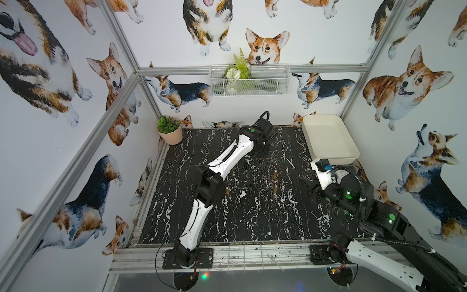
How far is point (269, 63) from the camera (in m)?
0.947
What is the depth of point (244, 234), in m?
0.816
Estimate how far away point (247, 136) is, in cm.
65.3
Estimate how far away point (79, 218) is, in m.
0.600
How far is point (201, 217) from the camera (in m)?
0.608
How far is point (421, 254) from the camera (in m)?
0.420
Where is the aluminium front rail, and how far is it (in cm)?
(290, 258), 75.7 cm
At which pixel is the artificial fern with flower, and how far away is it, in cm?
(239, 70), 83.3 cm
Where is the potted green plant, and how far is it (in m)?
(169, 128), 1.055 m
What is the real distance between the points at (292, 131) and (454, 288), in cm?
93.6
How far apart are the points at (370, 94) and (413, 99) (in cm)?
24.4
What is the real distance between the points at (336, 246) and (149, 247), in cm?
77.1
